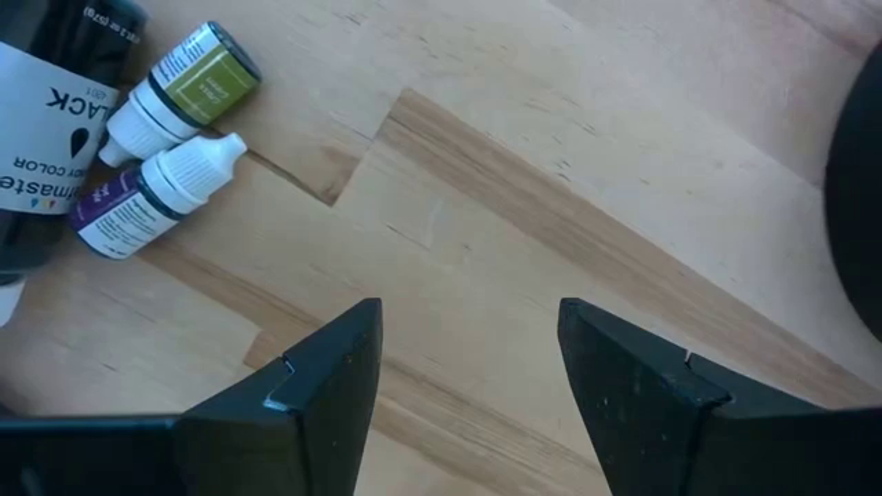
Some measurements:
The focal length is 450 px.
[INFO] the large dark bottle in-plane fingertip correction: Left: 0.10 m, then up: 0.06 m.
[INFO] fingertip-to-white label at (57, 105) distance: 0.11 m.
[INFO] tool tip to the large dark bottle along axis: 0.02 m.
